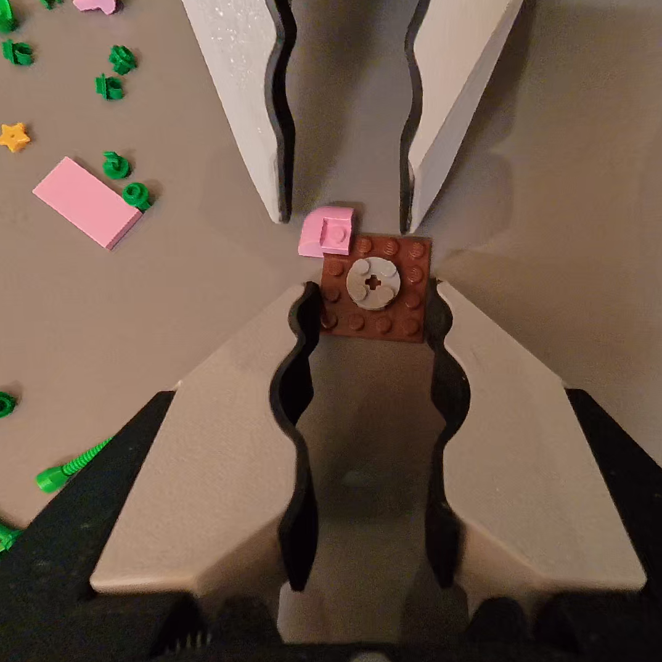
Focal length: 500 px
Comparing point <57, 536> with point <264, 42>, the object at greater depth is point <264, 42>.
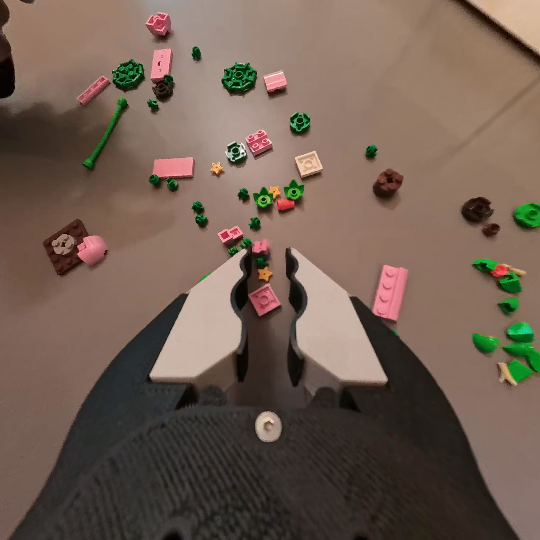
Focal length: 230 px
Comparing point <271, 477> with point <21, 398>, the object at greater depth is point <21, 398>.
